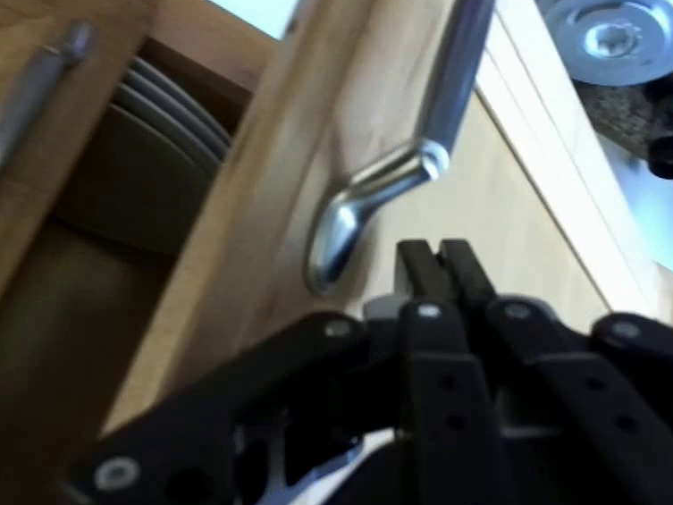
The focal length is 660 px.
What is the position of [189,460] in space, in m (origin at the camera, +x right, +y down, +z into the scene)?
(-0.020, 0.028, 0.089)

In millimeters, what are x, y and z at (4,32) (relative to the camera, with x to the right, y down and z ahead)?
(-155, -103, 299)

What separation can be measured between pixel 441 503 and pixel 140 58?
31.7cm

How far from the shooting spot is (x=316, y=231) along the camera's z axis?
161mm

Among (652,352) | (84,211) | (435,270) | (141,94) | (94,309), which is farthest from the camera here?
(94,309)

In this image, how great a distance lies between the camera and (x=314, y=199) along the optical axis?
158 millimetres

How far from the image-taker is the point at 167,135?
363 mm

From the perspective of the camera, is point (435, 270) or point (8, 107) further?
point (8, 107)

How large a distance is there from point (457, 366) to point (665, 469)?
0.032 m

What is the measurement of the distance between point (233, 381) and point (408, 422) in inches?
1.17

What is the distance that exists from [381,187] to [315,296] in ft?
0.104

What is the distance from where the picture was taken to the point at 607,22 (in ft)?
2.213

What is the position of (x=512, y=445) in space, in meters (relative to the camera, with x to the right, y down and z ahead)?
(0.025, 0.028, 0.096)

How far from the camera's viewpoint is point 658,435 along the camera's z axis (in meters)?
0.089

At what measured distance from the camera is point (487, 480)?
7.7 centimetres

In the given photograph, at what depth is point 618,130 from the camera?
933 millimetres

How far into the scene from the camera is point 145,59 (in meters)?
0.355

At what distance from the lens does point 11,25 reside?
30.0 cm

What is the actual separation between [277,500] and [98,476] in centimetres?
3.6

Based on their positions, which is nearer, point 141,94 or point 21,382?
point 141,94

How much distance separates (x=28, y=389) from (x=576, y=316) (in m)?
0.439

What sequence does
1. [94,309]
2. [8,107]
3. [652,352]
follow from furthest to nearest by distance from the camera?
1. [94,309]
2. [8,107]
3. [652,352]

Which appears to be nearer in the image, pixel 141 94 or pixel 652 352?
pixel 652 352
